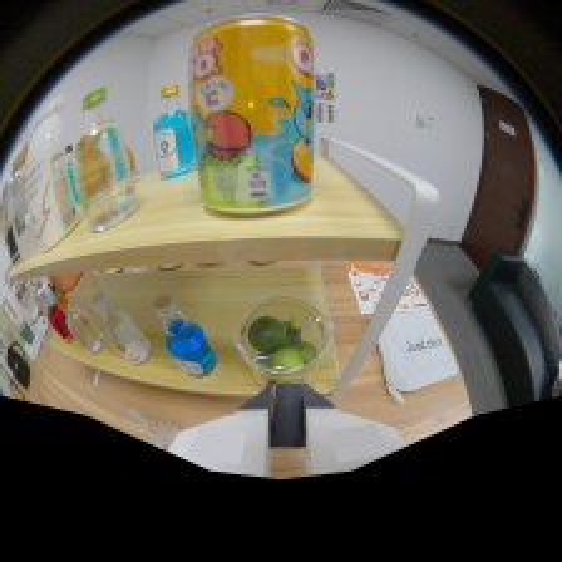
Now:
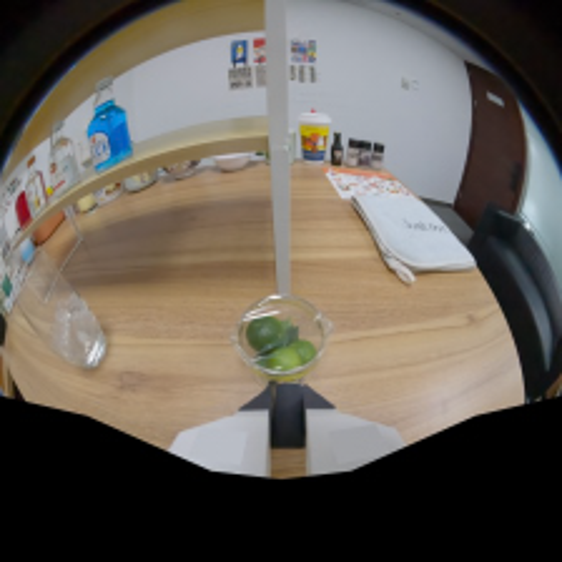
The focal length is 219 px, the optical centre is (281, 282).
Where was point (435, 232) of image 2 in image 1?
[430, 349]
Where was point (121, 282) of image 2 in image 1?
[188, 394]
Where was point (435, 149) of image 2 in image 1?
[445, 189]
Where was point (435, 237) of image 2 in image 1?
[429, 356]
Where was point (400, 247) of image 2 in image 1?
[399, 376]
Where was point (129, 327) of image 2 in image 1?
hidden
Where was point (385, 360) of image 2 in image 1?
hidden
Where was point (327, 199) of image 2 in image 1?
[349, 315]
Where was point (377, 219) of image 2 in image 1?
[387, 347]
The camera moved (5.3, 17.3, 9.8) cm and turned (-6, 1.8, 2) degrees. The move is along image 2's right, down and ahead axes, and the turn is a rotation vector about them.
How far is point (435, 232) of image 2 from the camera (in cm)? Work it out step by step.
In image 1: (430, 349)
Lens distortion: too large to triangulate
Depth ~ 28.6 cm
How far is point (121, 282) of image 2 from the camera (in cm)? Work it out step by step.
In image 1: (188, 394)
Lens distortion: too large to triangulate
Depth ~ 24.8 cm
